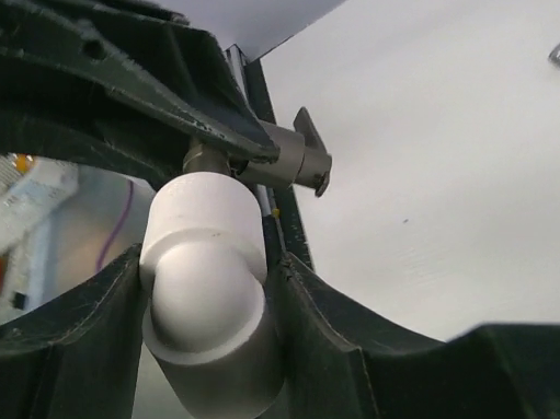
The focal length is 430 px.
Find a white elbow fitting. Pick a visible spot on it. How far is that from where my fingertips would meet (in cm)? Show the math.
Where the fingertips would meet: at (211, 257), depth ~ 14.9 cm
White elbow fitting: at (209, 334), depth ~ 10.3 cm
Forward = object depth - fingertip depth = 10.3 - 14.9 = -4.6 cm
Right of the fingertips ~ 0.0 cm
Down from the fingertips ~ 1.3 cm
Total distance = sqrt(forward**2 + right**2 + down**2) = sqrt((-4.6)**2 + 0.0**2 + 1.3**2) = 4.8 cm
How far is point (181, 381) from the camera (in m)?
0.108
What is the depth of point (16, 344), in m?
0.063
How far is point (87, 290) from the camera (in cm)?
10.0
